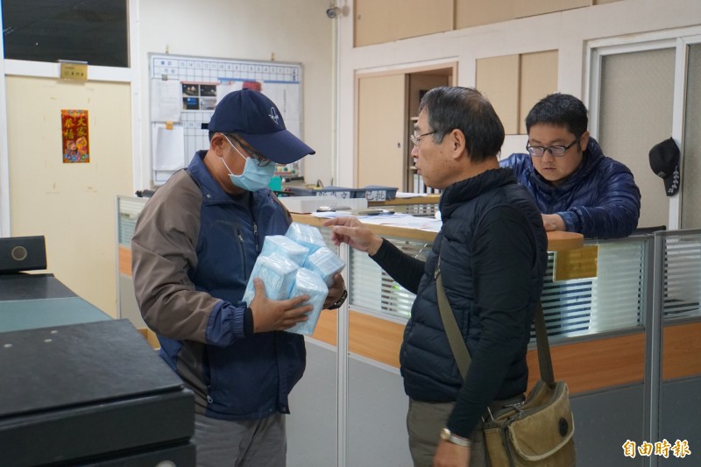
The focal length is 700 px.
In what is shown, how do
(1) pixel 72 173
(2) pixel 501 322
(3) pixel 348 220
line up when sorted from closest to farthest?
(2) pixel 501 322, (3) pixel 348 220, (1) pixel 72 173

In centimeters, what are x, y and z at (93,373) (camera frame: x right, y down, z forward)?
(-19, 10, 51)

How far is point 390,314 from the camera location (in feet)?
7.70

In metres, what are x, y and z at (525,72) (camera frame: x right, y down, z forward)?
(1.21, -1.11, 4.85)

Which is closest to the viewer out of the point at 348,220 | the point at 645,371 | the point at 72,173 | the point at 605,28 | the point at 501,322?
the point at 501,322

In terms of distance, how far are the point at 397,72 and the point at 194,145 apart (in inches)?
71.7

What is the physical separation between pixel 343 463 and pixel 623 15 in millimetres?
3177

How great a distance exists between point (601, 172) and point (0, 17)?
14.9ft

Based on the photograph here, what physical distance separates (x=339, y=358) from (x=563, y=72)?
2881mm

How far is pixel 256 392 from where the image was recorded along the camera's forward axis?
1553 mm

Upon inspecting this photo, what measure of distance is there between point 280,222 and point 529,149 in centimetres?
89

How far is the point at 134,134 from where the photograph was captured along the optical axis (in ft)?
18.4

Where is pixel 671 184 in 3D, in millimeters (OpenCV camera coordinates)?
(1850, -283, 4047)

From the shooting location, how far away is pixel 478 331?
1.43 metres

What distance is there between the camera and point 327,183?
674 cm

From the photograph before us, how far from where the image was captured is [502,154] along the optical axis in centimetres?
505

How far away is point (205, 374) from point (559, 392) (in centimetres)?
79

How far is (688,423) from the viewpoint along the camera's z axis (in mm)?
2471

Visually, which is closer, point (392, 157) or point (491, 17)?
point (491, 17)

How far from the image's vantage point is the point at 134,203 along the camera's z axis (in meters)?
4.41

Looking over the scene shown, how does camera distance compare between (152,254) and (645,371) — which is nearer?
(152,254)

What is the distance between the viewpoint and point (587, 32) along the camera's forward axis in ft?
14.5
